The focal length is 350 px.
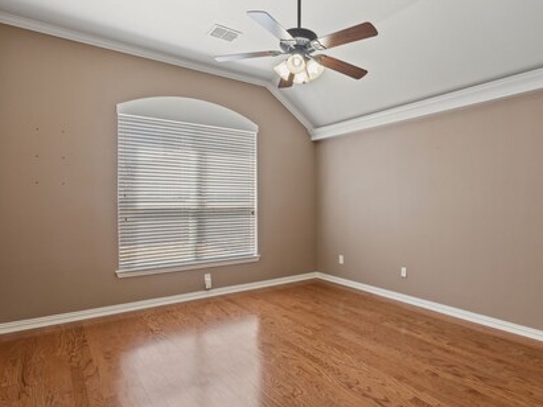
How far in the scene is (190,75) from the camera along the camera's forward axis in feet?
15.4

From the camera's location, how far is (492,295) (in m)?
3.43

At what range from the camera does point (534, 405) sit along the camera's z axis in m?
2.06

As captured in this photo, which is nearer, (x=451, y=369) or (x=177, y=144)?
(x=451, y=369)

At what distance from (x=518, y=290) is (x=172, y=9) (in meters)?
4.29

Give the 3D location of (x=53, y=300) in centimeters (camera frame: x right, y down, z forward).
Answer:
(-220, 100, 391)

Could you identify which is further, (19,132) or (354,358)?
(19,132)

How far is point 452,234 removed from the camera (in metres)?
3.83

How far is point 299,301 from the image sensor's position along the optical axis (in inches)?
178

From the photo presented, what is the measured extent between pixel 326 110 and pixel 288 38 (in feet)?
8.99

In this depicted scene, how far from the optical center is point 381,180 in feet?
15.5

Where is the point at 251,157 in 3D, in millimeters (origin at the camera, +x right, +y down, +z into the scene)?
(-258, -657, 5189)

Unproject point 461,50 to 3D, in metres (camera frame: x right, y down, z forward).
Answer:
(1.85, -1.48, 3.23)

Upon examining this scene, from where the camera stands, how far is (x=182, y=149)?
464cm

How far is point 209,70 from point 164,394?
378 cm

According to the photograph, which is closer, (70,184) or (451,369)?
(451,369)

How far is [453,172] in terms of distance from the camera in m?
3.82

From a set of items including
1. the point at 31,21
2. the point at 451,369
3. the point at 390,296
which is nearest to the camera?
the point at 451,369

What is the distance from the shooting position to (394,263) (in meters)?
4.53

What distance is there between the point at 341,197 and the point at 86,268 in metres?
3.42

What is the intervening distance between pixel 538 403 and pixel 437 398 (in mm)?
624

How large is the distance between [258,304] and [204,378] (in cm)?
181

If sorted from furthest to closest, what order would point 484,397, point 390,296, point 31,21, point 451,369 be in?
point 390,296
point 31,21
point 451,369
point 484,397
